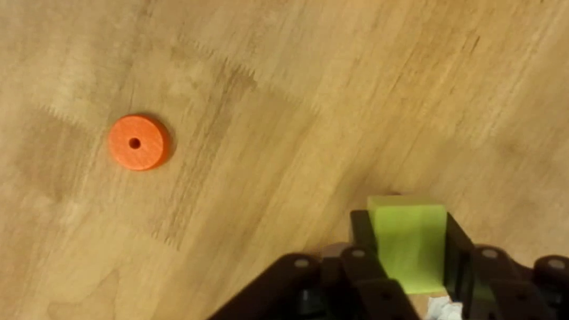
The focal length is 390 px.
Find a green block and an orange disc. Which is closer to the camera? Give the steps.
Green block: pixel (406, 217), depth ≈ 14.8 cm
Orange disc: pixel (138, 135), depth ≈ 24.9 cm
Depths: 14.8 < 24.9
Closer to the camera: green block
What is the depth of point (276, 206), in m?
0.27
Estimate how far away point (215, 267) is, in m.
0.28
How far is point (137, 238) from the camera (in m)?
0.27
